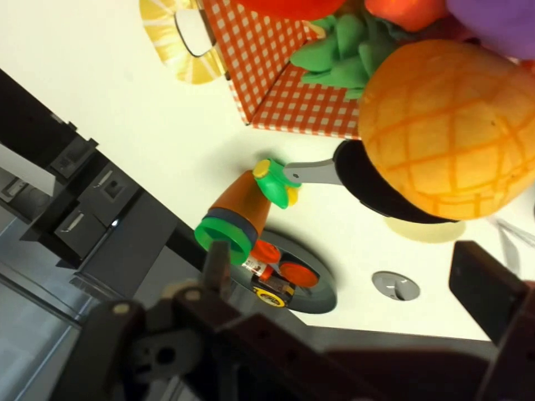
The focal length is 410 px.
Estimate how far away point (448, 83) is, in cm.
18.5
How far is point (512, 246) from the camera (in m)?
0.45
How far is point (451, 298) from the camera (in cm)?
59.2
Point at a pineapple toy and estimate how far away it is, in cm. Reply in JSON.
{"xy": [458, 128], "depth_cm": 17.9}
